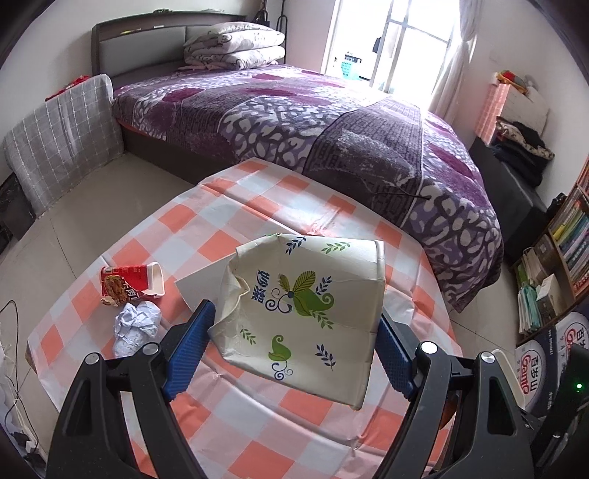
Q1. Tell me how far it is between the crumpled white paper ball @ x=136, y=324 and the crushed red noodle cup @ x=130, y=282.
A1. Around 0.062 m

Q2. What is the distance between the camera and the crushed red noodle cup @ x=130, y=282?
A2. Around 0.241 m

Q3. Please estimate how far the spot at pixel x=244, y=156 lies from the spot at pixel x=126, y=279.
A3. Around 0.460 m

